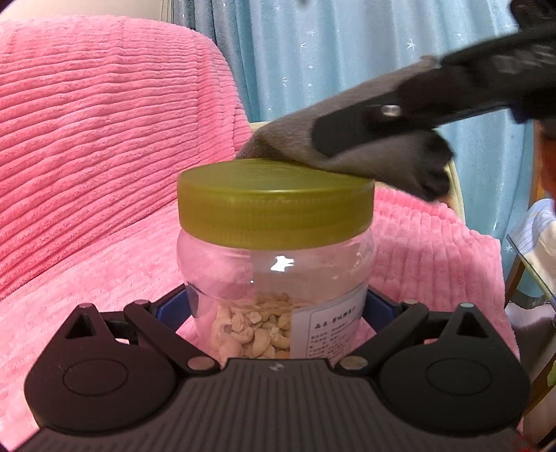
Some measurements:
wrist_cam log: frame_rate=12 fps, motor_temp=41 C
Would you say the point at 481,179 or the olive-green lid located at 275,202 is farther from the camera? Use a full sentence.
Of the point at 481,179 and the olive-green lid located at 275,202, the one farther from the camera is the point at 481,179.

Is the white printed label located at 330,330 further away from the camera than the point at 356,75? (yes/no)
no

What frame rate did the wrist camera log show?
The log showed a frame rate of 12 fps.

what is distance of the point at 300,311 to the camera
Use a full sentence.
Along the camera's viewing axis, the point at 300,311 is 0.096m out.

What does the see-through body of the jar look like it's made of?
It looks like clear plastic, though it could be glass.

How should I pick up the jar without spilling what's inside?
Hold it upright by its sides, lid closed

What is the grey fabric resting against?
The top of the jar's lid

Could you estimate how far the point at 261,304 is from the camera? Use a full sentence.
Relative to the camera, the point at 261,304 sits at a depth of 0.095m.

